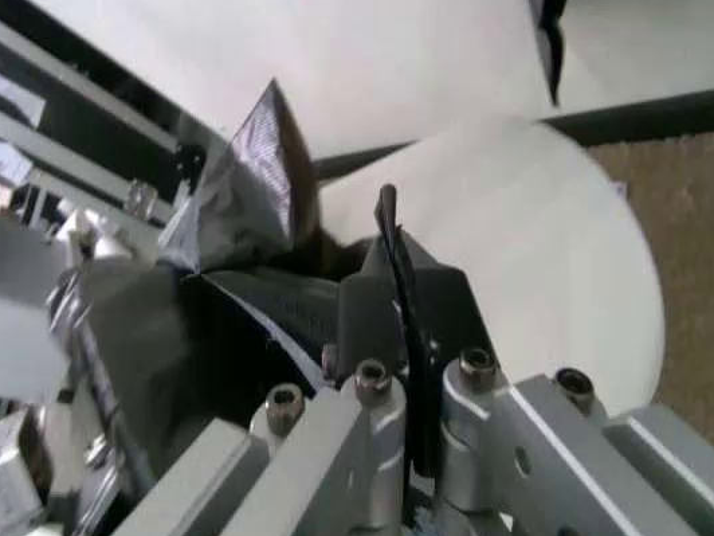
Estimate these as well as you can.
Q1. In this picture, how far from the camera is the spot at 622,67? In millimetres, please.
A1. 456

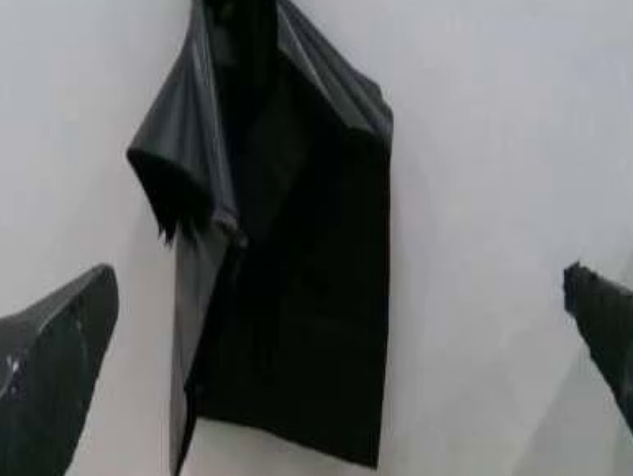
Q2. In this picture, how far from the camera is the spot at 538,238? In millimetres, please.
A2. 429

